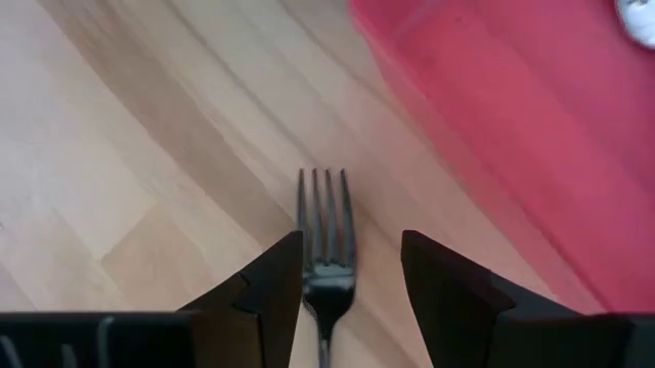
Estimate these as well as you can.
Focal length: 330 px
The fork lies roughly 3.8 cm from the fingertips.
